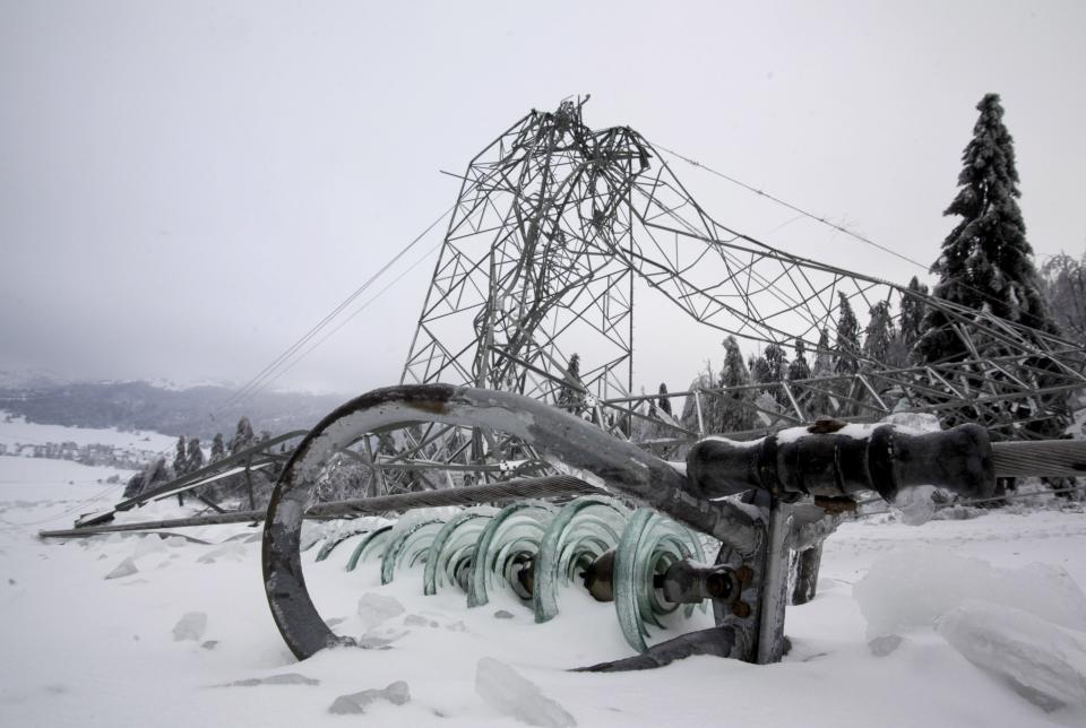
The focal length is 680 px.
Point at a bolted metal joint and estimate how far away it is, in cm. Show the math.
Location: (700, 583)
Opposite edges: (661, 582), (742, 586)
Size in pixels = √((742 - 661)² + (586 - 582)²) = 81 px
Physical size ≈ 15.6 cm
Distance from the camera = focal length · physical size / size in pixels = 680 · 15.6 / 81 = 131.0 cm
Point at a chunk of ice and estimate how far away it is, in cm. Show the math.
Location: (274, 681)
Opposite edges: (218, 685), (319, 681)
Size in pixels = √((319 - 218)² + (685 - 681)²) = 101 px
Physical size ≈ 15.4 cm
Distance from the camera = focal length · physical size / size in pixels = 680 · 15.4 / 101 = 103.7 cm
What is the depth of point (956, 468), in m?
0.898
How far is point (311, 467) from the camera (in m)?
1.174
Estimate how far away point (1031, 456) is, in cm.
110.3
